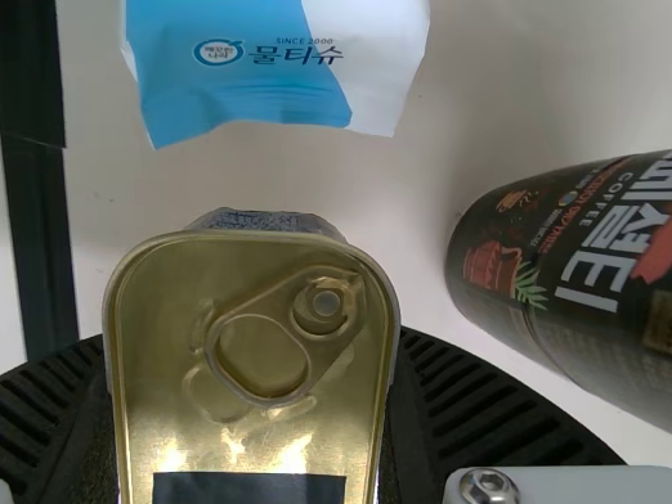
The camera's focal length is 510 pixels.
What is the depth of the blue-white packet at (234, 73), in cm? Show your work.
Actual span ≈ 7.9 cm
Edge pixels: (133, 73), (413, 73)
Span in the image = 413 − 133 = 280 px
Depth = focal length × actual span ÷ span in the image = 510 × 7.9 ÷ 280 = 14.4 cm
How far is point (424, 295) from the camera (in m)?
0.202
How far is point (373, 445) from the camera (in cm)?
10.0
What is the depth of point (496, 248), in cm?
16.4
